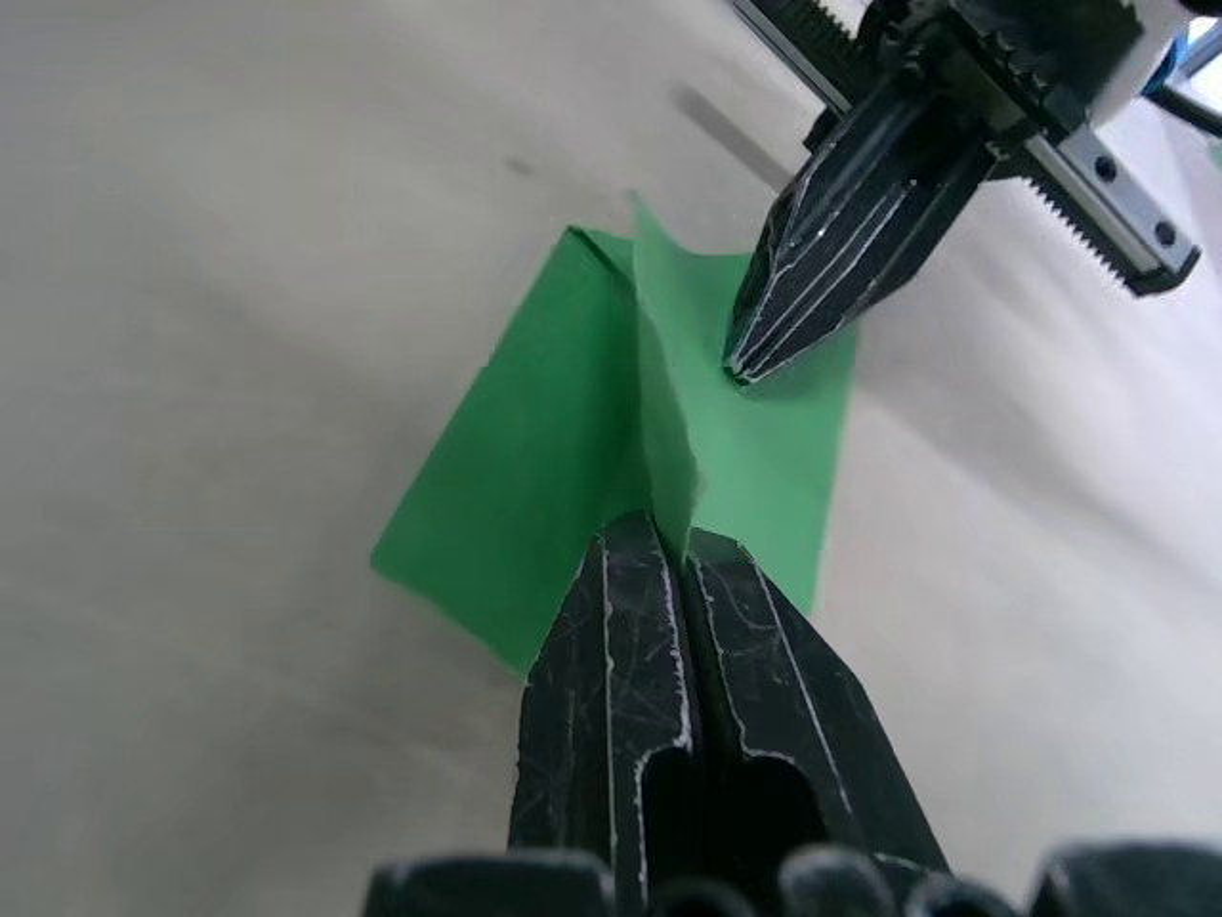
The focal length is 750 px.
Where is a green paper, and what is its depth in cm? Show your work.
Position in the image: (600, 411)
Endpoints: (479, 373), (814, 574)
Size in the image = √((814 − 479)² + (574 − 373)²) = 391 px
Actual size ≈ 6.8 cm
Depth = focal length × actual size ÷ size in the image = 750 × 6.8 ÷ 391 = 13.0 cm
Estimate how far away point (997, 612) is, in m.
0.159
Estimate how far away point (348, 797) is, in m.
0.083
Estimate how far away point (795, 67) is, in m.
0.168
